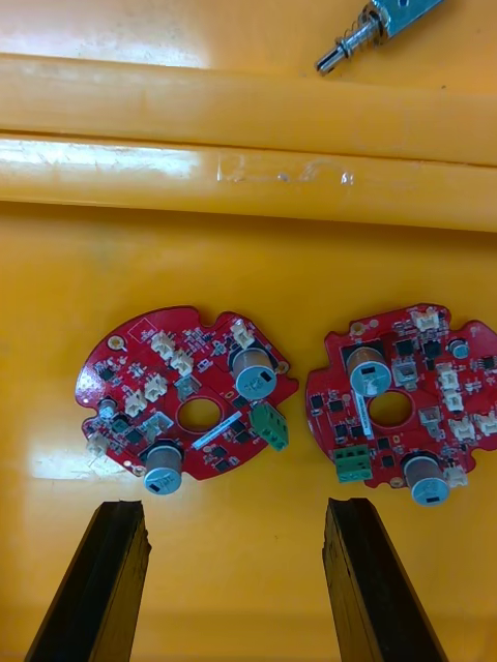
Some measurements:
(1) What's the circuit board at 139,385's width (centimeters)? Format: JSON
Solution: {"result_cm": 9.2}
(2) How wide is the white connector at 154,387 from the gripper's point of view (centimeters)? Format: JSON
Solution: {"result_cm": 1.1}
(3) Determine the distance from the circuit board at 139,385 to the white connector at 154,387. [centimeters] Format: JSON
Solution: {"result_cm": 1.0}
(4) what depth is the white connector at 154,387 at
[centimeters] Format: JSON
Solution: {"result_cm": 16.9}
